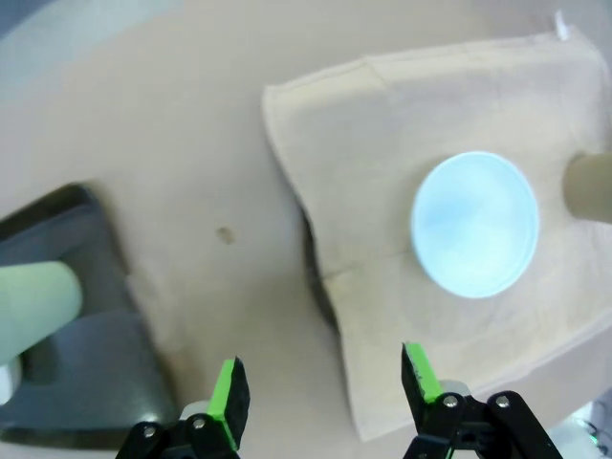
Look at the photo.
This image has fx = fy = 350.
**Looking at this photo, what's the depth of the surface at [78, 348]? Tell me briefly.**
The surface at [78, 348] is at a depth of 291 millimeters.

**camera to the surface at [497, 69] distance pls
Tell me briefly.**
From the viewpoint of this photo, the surface at [497, 69] is 285 millimeters away.

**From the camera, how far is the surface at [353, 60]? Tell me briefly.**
The range from the camera to the surface at [353, 60] is 292 millimeters.

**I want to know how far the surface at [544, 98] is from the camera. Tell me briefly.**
Along the camera's viewing axis, the surface at [544, 98] is 284 millimeters out.

